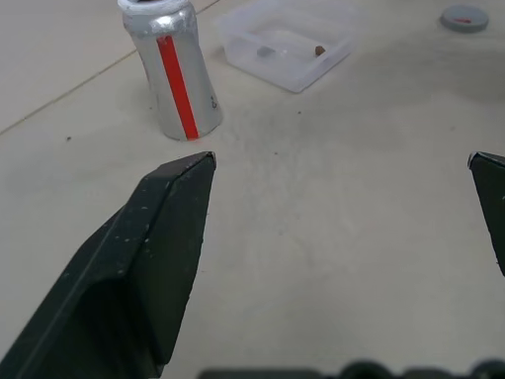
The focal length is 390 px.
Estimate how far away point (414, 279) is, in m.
0.213
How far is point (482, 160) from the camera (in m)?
0.096
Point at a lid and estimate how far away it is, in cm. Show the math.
Pixel: (463, 18)
Opposite edges: (440, 17), (488, 21)
Size in pixels = sqrt((488 - 440)^2 + (21 - 17)^2) = 48 px
Real size: about 5.0 cm
Depth = focal length * real size / size in pixels = 390 * 5.0 / 48 = 40.6 cm
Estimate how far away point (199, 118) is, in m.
0.292
